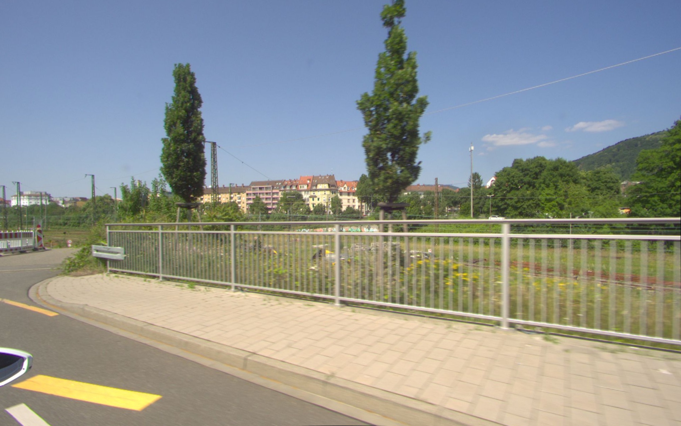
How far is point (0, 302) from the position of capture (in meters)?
6.29

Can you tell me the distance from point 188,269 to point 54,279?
3.36 m

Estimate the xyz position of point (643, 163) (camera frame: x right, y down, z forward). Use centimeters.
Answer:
(5811, -1025, 6674)

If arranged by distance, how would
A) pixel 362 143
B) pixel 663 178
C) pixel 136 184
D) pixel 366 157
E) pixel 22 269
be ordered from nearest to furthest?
pixel 362 143 < pixel 366 157 < pixel 22 269 < pixel 136 184 < pixel 663 178

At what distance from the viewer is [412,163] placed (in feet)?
23.3

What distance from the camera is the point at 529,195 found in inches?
3037

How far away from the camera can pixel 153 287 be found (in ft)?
24.2

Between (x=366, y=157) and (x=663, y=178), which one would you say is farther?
(x=663, y=178)

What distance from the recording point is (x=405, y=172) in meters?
7.02

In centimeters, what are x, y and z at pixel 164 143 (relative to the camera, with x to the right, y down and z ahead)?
(-532, -218, 1049)

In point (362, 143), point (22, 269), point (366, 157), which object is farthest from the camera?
point (22, 269)

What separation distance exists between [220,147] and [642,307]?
42816mm

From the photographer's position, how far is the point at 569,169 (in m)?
75.7

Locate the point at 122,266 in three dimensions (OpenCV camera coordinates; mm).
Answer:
(-5941, 1229, 9462)

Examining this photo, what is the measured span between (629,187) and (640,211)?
21.3 feet

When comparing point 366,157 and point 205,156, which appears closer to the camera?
point 366,157

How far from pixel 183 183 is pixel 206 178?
80 centimetres

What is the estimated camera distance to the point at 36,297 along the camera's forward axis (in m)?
6.81

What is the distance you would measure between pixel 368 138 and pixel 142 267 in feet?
21.2

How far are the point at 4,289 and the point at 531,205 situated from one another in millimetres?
83723

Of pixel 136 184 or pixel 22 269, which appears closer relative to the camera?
pixel 22 269

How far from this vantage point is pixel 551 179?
7702 centimetres

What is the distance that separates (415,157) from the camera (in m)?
7.09
